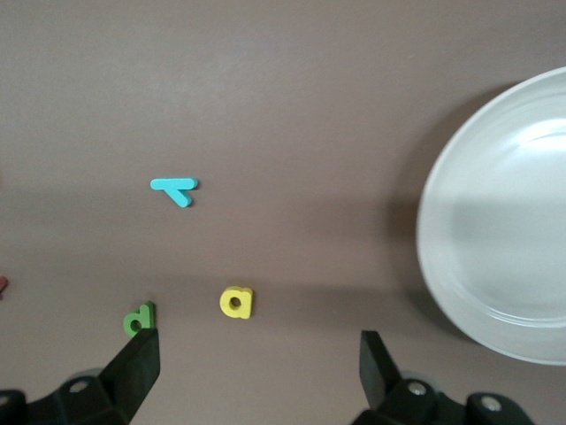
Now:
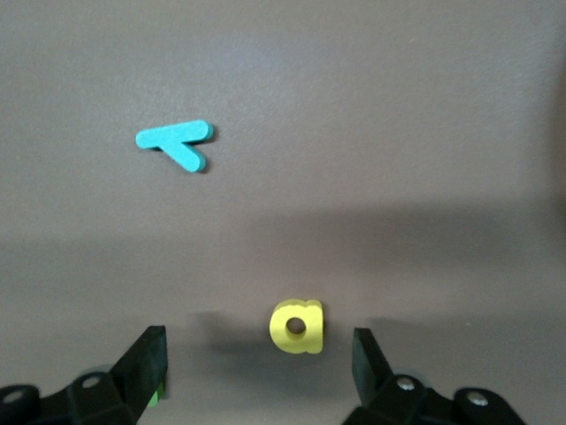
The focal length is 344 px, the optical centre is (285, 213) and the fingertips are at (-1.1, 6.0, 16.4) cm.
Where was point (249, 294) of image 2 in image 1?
[210, 280]
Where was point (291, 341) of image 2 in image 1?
[231, 310]
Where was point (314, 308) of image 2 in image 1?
[246, 293]
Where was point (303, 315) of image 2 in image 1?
[240, 296]
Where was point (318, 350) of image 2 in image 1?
[247, 317]
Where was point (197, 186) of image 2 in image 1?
[184, 215]
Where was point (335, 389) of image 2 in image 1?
[256, 339]
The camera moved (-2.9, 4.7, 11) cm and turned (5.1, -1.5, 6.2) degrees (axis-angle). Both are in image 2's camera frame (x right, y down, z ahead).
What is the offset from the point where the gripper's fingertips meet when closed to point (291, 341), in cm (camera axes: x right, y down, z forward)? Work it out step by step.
Same point in image 1: (231, 310)
Lens distortion: small
Without the rotation = (231, 310) rotated by (-5.1, 1.5, -6.2) degrees = (251, 349)
Shift in x = 251 - 291 = -40 px
Pixels from centre = 251 - 285 = -34 px
Depth = (focal length * move right - pixels from centre * move ahead) / shift = (344 * (-2.9) - (-34) * 11) / (-40) = (-997.6 - (-374)) / (-40) = -623.6 / (-40) = 15.6 cm
Right of the camera = (x - centre x) * depth / focal length = (291 - 285) * 15.6 / 344 = 0.3 cm
Down from the camera = (y - centre y) * depth / focal length = (341 - 213) * 15.6 / 344 = 5.8 cm
Offset = (right, down, depth) - fingertips = (0.3, 5.8, 15.6) - (-1.1, 6.0, 16.4) = (1.4, -0.2, -0.8) cm
Between the fingers? yes
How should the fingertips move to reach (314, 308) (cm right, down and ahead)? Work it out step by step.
Same point in image 1: (246, 293)
Lens distortion: small
Without the rotation = (246, 293) rotated by (-5.1, 1.5, -6.2) degrees = (265, 329)
Shift in x = 265 - 314 = -49 px
Pixels from centre = 265 - 285 = -20 px
Depth = (focal length * move right - pixels from centre * move ahead) / shift = (344 * (-2.9) - (-20) * 11) / (-49) = (-997.6 - (-220)) / (-49) = -777.6 / (-49) = 15.9 cm
Right of the camera = (x - centre x) * depth / focal length = (314 - 285) * 15.9 / 344 = 1.3 cm
Down from the camera = (y - centre y) * depth / focal length = (308 - 213) * 15.9 / 344 = 4.4 cm
Offset = (right, down, depth) - fingertips = (1.3, 4.4, 15.9) - (-1.1, 6.0, 16.4) = (2.4, -1.6, -0.5) cm
Between the fingers? maybe
